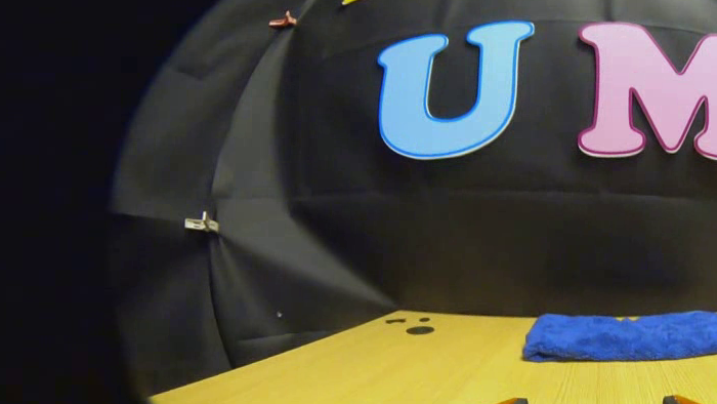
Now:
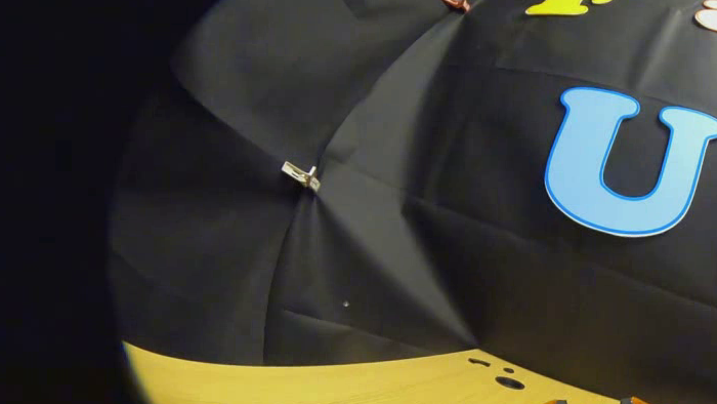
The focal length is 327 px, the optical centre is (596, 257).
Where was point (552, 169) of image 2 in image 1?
[384, 122]
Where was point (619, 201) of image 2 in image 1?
[448, 125]
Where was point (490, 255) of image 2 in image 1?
[366, 220]
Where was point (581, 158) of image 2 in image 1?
[405, 102]
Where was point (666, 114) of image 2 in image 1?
[473, 34]
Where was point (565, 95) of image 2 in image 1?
[382, 56]
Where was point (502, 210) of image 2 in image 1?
[360, 177]
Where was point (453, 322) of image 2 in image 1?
[368, 293]
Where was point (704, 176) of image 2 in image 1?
[522, 73]
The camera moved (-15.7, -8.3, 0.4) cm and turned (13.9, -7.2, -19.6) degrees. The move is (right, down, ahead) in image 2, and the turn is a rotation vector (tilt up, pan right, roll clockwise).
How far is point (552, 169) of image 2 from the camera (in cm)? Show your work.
Same point in image 1: (384, 122)
Lens distortion: too large to triangulate
Depth by eye: about 60.4 cm
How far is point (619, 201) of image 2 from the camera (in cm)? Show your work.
Same point in image 1: (448, 125)
Lens distortion: too large to triangulate
Depth by eye: about 58.6 cm
